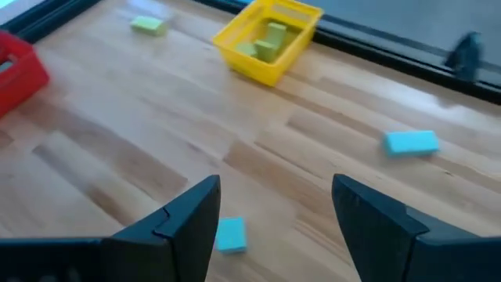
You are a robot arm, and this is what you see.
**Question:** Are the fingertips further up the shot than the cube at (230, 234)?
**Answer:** Yes.

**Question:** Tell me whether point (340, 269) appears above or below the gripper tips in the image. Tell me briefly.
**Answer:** Point (340, 269) appears below the gripper tips in the image.

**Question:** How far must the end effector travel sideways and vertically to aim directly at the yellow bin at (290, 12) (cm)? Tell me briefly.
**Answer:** About 4.8 cm right and 11.2 cm up.

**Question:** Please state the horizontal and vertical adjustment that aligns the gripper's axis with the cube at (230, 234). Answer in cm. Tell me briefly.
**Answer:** Move 3.8 cm left and 13.0 cm down.

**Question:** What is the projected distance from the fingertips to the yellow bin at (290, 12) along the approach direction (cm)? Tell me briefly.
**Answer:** I'd say 40.2 cm.

